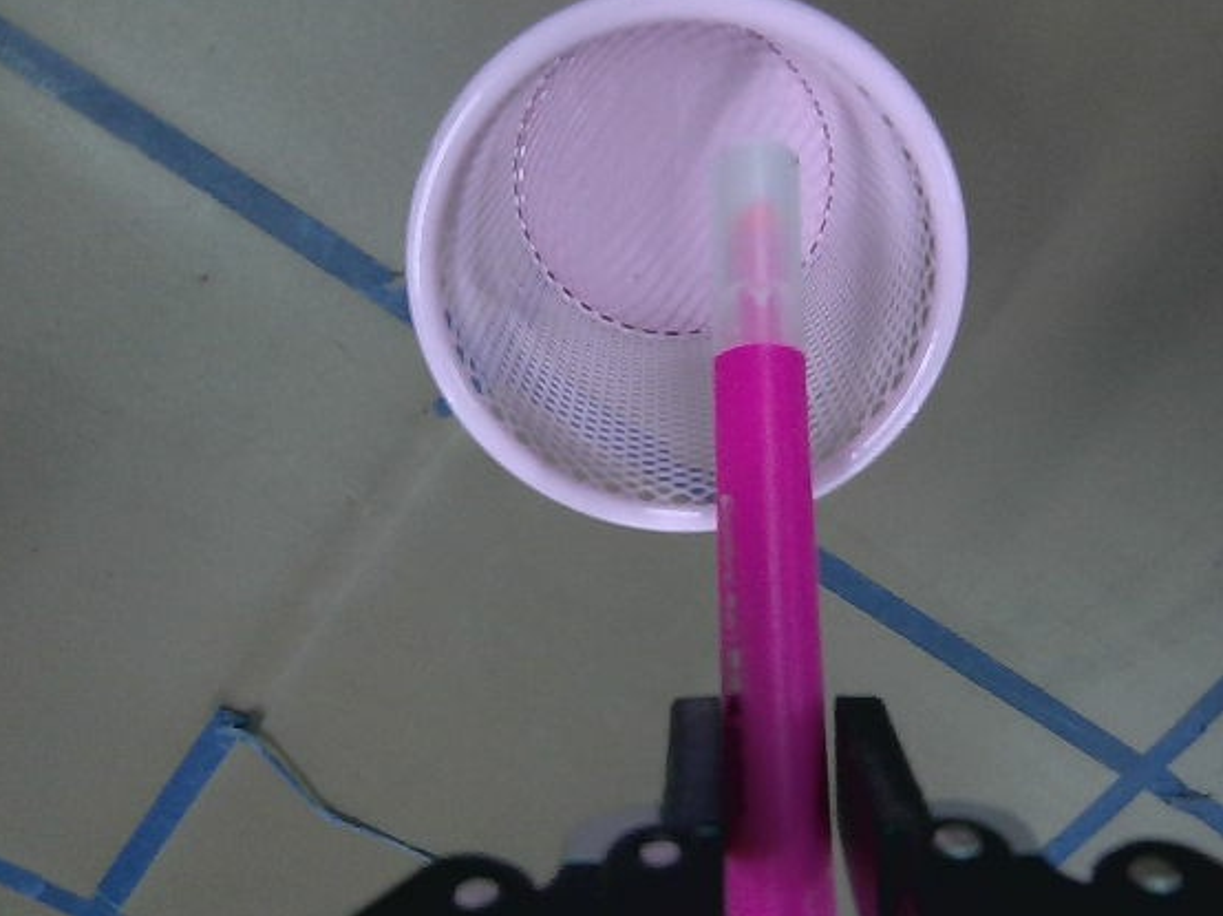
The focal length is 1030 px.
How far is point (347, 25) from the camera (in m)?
0.241
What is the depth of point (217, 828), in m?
0.324
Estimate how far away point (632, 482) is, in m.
0.186
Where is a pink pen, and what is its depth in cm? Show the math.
Position in the image: (771, 652)
Edges: (717, 534), (814, 532)
Apparent span = √((814 − 717)² + (534 − 532)²) = 97 px
Real span ≈ 1.5 cm
Distance from the camera = focal length × real span ÷ apparent span = 1030 × 1.5 ÷ 97 = 15.9 cm
